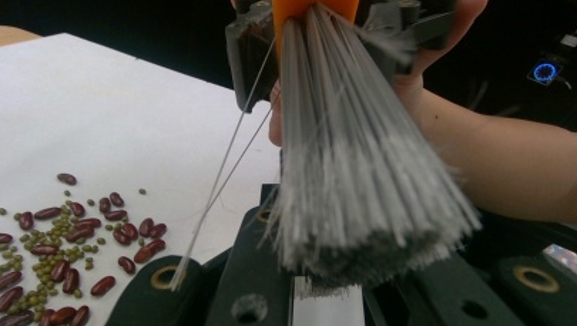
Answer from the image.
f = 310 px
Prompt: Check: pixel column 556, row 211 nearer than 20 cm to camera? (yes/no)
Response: no

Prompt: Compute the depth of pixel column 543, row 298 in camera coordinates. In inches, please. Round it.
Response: 2 in

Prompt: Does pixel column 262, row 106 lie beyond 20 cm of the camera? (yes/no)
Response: yes

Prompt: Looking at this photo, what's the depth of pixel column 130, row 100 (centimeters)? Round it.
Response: 40 cm

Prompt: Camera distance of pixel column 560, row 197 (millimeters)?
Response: 266 mm

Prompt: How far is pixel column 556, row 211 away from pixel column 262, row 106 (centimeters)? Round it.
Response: 39 cm

